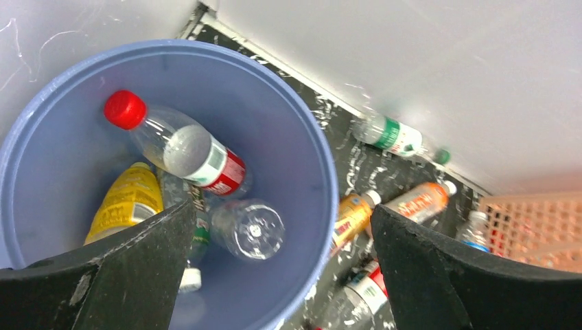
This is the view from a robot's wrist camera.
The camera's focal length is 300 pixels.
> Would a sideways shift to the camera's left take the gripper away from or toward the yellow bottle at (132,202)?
toward
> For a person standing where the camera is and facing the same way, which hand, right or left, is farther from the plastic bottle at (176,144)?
right
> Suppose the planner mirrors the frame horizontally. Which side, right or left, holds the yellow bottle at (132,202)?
right
